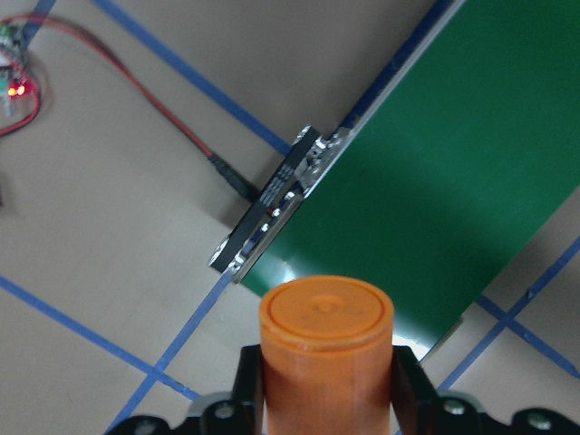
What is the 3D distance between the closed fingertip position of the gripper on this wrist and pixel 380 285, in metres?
0.156

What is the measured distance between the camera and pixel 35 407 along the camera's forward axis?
0.402 metres

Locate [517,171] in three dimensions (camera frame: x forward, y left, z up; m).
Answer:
(0.291, -0.156, 0.033)

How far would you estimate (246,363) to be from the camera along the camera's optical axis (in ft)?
0.451

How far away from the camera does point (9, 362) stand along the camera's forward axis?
38.9cm

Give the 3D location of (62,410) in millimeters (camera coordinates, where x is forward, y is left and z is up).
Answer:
(404, 223, -185)

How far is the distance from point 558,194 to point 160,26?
31.9 centimetres

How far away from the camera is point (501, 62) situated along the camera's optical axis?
273mm

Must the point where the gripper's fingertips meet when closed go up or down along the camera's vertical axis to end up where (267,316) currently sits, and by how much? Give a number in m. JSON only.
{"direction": "up", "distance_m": 0.025}

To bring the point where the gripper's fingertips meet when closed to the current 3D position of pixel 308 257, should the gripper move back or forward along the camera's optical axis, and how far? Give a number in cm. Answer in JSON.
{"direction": "forward", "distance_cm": 14.0}

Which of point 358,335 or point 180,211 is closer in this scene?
point 358,335

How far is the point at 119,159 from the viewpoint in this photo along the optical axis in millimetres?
349

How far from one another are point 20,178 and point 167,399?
9.46 inches

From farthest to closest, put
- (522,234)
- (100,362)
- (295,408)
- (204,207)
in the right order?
1. (100,362)
2. (204,207)
3. (522,234)
4. (295,408)

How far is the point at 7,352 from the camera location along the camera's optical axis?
1.270ft

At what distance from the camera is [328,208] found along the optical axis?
29.3cm

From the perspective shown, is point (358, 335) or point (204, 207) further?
point (204, 207)

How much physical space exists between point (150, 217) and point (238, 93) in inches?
5.06

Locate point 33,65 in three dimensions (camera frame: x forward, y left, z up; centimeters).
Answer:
(32.8, 20.3, 12.0)

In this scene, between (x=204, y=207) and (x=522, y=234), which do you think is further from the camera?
(x=204, y=207)

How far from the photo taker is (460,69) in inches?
10.76

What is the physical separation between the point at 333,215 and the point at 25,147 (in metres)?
0.258

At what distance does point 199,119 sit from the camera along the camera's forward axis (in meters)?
0.344

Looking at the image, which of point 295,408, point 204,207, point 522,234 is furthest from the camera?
point 204,207

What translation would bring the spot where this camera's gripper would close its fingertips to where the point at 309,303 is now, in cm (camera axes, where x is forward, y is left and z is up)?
(-1.4, 0.7, 2.8)

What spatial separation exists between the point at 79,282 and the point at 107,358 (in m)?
0.078
